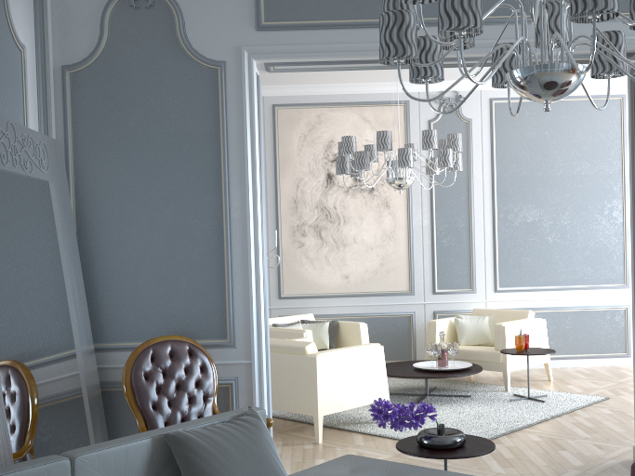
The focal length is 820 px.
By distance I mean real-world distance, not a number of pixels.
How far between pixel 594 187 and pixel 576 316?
1.24 m

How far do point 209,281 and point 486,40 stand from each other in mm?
1852

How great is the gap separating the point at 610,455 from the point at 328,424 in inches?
73.7

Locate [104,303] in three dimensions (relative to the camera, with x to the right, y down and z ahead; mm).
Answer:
(-1077, 332, 4166)

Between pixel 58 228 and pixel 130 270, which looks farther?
pixel 130 270

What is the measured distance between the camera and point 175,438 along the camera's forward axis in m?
2.51

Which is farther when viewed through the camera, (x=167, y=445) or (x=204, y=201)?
(x=204, y=201)

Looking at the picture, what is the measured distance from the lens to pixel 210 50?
4182 mm

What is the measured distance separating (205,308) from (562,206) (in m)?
4.73

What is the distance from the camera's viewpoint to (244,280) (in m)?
4.17

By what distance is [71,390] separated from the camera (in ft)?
12.0

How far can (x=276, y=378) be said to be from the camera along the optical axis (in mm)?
5422

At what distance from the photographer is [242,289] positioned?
4.17 meters

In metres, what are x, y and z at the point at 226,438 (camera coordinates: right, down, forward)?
(-0.29, 0.64, 2.60)

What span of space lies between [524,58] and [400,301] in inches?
216

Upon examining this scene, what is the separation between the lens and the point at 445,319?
7260mm

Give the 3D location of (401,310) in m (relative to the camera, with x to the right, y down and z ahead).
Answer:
(0.80, 0.70, 7.82)

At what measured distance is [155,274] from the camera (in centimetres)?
417

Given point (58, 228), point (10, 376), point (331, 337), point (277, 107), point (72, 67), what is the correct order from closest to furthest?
point (10, 376)
point (58, 228)
point (72, 67)
point (331, 337)
point (277, 107)

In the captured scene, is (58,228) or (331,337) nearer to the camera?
(58,228)

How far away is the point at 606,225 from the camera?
7.85 meters

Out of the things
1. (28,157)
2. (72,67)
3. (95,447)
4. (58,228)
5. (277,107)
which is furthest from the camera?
(277,107)

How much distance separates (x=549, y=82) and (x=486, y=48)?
1.88 meters
